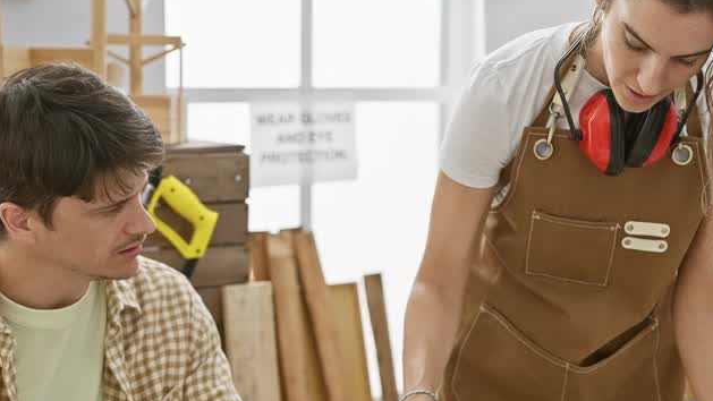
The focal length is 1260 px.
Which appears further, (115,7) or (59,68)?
(115,7)

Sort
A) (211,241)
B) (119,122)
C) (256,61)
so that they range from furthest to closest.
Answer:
(256,61) > (211,241) > (119,122)

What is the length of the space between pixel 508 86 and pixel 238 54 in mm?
1654

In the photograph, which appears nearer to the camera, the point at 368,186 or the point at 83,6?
the point at 83,6

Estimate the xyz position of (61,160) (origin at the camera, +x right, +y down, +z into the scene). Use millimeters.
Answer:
(-348, -47, 1518)

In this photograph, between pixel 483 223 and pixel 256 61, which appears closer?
pixel 483 223

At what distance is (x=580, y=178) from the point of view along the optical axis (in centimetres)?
177

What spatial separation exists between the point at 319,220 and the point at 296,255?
0.40m

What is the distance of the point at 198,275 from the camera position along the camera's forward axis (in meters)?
2.57

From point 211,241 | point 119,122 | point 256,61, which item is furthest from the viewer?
point 256,61

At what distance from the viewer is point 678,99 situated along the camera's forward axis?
1.75m

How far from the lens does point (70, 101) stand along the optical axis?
152 cm

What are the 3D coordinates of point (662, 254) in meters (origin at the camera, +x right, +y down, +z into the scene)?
(0.43, 0.08, 1.78)

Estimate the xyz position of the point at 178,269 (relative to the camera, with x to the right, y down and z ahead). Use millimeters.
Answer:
(-354, 137, 2535)

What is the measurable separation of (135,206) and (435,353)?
0.47 m

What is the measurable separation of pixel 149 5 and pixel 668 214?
1663mm

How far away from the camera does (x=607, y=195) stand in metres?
1.77

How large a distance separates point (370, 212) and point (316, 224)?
188 mm

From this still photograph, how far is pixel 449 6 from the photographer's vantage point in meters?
3.70

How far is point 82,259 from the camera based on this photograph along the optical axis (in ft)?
5.12

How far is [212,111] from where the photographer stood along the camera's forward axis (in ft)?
10.8

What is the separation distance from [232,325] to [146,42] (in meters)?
0.61

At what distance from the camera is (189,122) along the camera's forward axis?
323 centimetres
